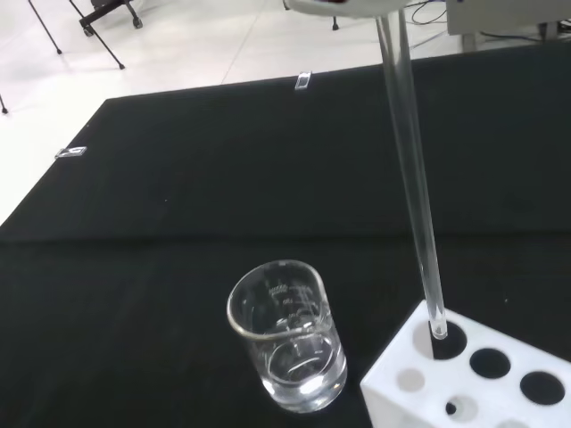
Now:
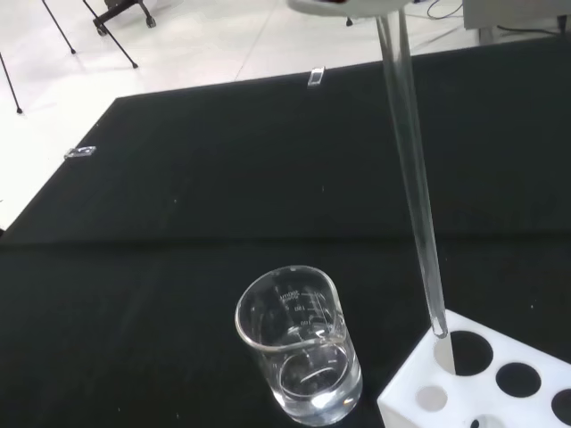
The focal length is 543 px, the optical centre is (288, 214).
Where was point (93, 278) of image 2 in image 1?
[86, 275]
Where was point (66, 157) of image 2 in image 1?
[57, 157]
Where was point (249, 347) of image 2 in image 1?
[240, 336]
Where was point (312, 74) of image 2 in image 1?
[299, 78]
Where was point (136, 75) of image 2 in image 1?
[123, 76]
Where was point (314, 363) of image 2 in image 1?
[302, 353]
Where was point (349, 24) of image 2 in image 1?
[335, 28]
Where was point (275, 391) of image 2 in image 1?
[264, 380]
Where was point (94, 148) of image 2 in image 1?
[84, 148]
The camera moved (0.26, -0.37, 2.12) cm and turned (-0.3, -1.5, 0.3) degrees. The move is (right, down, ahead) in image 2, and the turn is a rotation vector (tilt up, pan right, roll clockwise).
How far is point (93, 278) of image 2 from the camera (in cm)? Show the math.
Same point in image 1: (86, 275)
Lens distortion: small
With the camera's turn undone = (86, 275) rotated by (0.3, 1.5, -0.3) degrees = (102, 273)
Shift in x = 102 - 93 = 9 px, too small to triangulate
Estimated depth ≈ 57.1 cm
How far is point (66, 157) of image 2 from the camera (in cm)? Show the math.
Same point in image 1: (57, 157)
Lens distortion: small
With the camera's turn undone = (57, 157) rotated by (0.3, 1.5, -0.3) degrees = (73, 156)
Shift in x = 73 - 66 = 7 px, too small to triangulate
Estimated depth ≈ 79.4 cm
